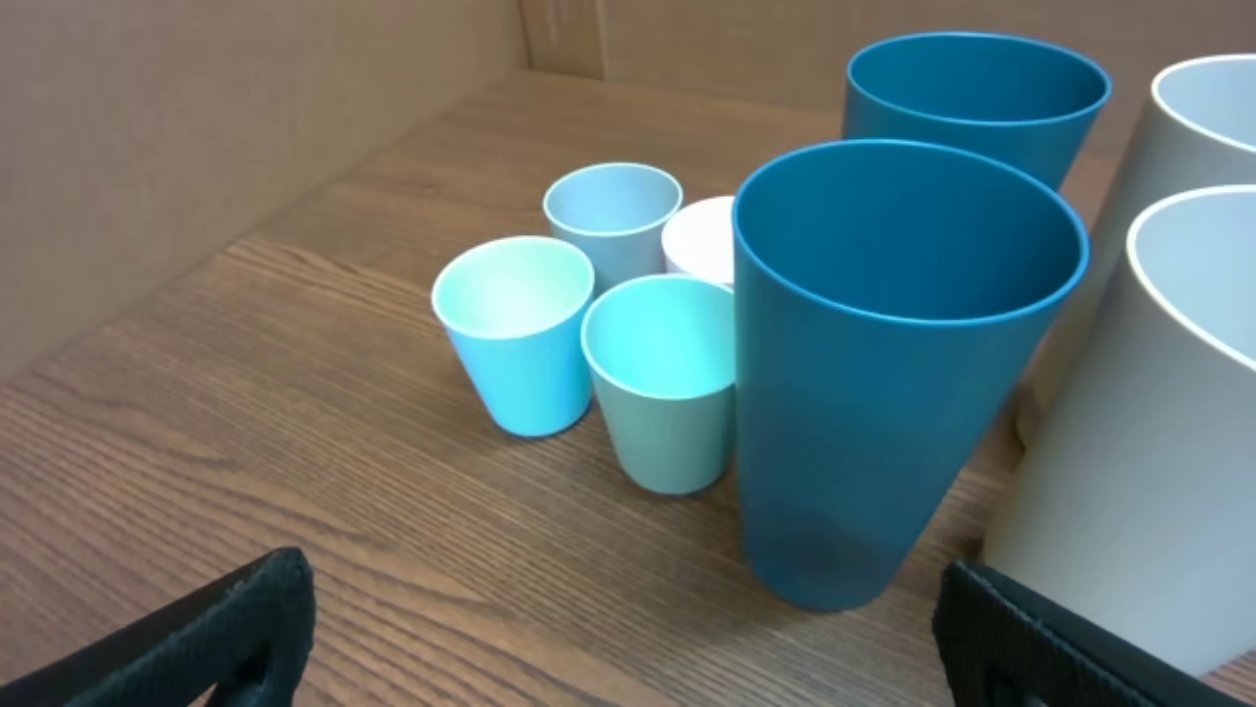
Prompt: If the dark blue cup seen at (913, 252)'s image x-coordinate (increasing rightward) were mistakenly reported using the light blue cup seen at (513, 291)'s, would the value be too large or too small?
Response: Too small.

Prompt: If the photo were cut along a vertical line running between the pale blue cup seen at (613, 203) and the dark blue cup seen at (913, 252), which piece would hold the dark blue cup seen at (913, 252), the left or right one?
Response: Right.

Prompt: In the OpenGL convention, where the camera looks down the negative z axis, which object has the more negative z value, the light blue cup seen at (513, 291) or the dark blue cup seen at (913, 252)?
Response: The light blue cup.

